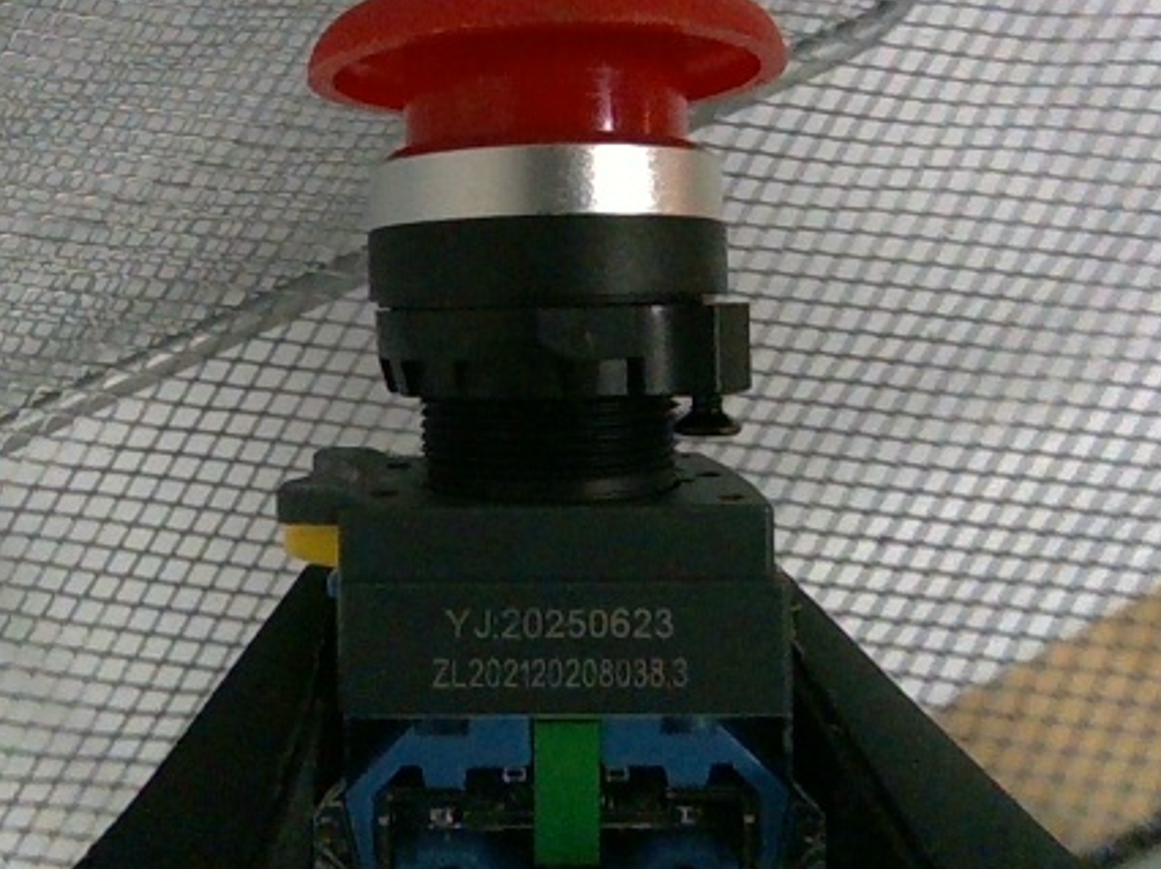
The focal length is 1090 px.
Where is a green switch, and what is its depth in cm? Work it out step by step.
Pixel: (562, 745)
Edge pixels: (568, 720), (568, 864)
Size in pixels = 864 - 720 = 144 px
Physical size ≈ 1.0 cm
Distance from the camera = focal length * physical size / size in pixels = 1090 * 1.0 / 144 = 7.6 cm
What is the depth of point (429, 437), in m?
0.087
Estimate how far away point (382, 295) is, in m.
0.086
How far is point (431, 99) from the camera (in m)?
0.085
